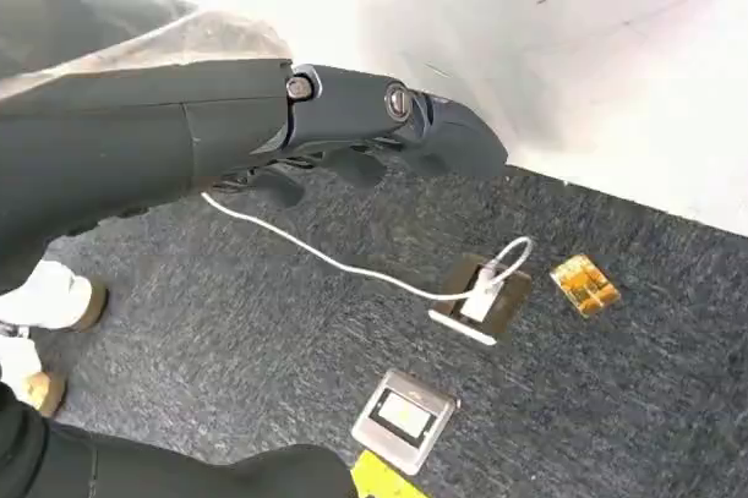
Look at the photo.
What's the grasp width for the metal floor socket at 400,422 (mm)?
roughly 99 mm

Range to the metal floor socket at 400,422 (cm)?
roughly 65.5 cm

